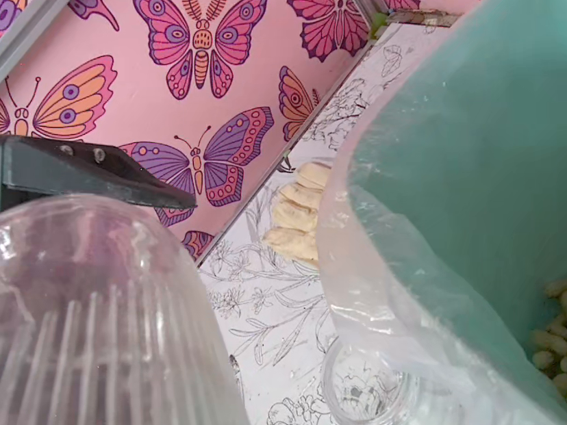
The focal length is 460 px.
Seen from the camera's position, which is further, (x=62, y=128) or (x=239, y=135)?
(x=239, y=135)

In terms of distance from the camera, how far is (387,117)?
0.255 meters

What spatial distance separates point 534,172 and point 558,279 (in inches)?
5.41

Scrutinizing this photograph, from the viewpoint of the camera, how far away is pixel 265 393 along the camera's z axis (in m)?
0.547

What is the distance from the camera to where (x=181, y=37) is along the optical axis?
68.3 centimetres

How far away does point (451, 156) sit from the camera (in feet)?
0.880

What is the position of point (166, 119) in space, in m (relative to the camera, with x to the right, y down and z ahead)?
(-0.187, -0.138, 0.716)

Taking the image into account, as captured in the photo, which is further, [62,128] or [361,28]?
[361,28]

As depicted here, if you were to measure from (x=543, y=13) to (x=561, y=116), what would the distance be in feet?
0.209

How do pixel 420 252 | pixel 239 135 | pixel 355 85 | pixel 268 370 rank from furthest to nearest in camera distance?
pixel 239 135 > pixel 355 85 > pixel 268 370 > pixel 420 252

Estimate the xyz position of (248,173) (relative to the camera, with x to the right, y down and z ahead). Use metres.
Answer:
(-0.065, -0.067, 0.830)

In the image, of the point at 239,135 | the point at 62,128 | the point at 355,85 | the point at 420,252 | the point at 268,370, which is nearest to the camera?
the point at 420,252

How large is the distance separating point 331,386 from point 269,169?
0.426 meters

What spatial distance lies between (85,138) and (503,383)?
2.111ft

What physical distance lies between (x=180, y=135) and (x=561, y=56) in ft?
1.882

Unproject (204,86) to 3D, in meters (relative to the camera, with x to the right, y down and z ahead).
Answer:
(-0.129, -0.189, 0.728)

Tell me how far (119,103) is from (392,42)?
17.19 inches

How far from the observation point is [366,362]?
19.24 inches

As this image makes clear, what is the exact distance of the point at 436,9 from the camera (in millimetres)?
729

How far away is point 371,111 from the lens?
0.874 ft

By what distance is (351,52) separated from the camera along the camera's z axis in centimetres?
84.8

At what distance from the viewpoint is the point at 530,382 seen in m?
0.176

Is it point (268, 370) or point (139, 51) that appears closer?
point (268, 370)
